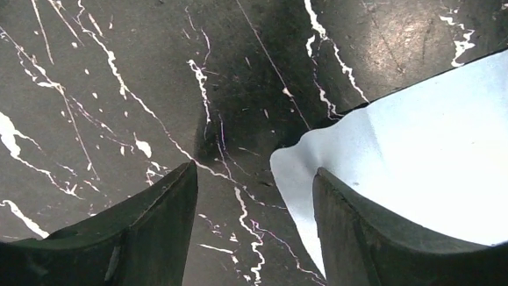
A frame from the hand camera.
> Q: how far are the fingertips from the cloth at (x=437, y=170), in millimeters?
79 mm.
